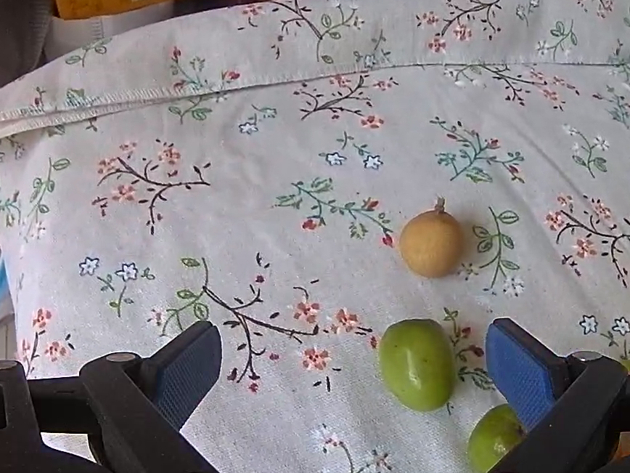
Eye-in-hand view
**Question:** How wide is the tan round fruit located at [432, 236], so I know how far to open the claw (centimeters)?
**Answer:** 2.7 centimetres.

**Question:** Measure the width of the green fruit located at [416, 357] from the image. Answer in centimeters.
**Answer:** 2.6 centimetres.

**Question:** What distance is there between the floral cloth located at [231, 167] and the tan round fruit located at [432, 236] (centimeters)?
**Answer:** 10.2 centimetres.

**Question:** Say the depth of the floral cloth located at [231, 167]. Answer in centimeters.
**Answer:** 25.2 centimetres.

